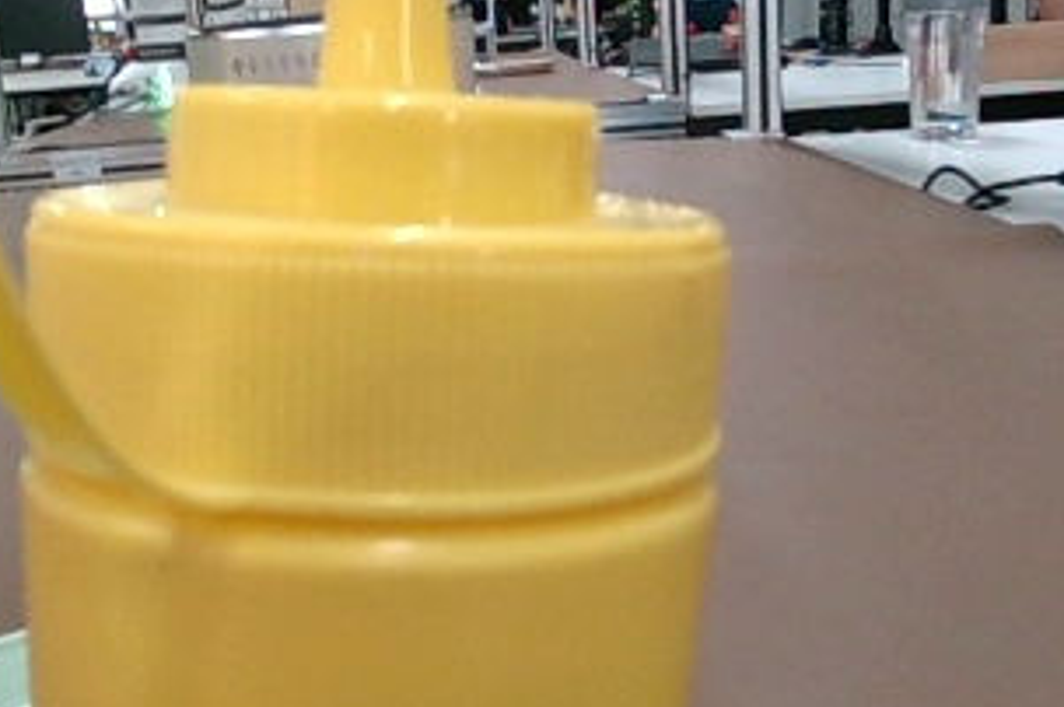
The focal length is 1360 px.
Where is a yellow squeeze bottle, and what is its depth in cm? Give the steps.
Location: (362, 645)
Opposite edges: (37, 448), (712, 458)
Span in the image = sqrt((712 - 37)**2 + (458 - 448)**2) = 675 px
Real span ~ 5.2 cm
Depth = focal length * real span / span in the image = 1360 * 5.2 / 675 = 10.5 cm
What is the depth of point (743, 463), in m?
0.535
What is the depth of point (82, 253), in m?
0.099
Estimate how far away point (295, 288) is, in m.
0.094
